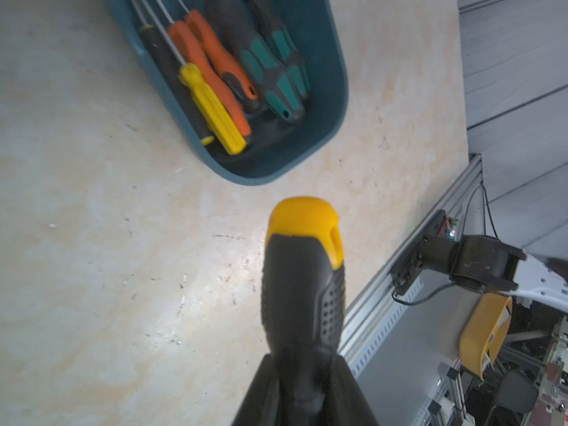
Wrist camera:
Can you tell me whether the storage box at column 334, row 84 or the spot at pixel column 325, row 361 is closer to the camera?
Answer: the spot at pixel column 325, row 361
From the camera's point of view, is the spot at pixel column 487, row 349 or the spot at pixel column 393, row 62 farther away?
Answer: the spot at pixel column 487, row 349
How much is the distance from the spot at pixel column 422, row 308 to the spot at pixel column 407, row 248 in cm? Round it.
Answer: around 18 centimetres
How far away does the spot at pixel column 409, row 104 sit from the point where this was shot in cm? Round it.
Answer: around 40 centimetres
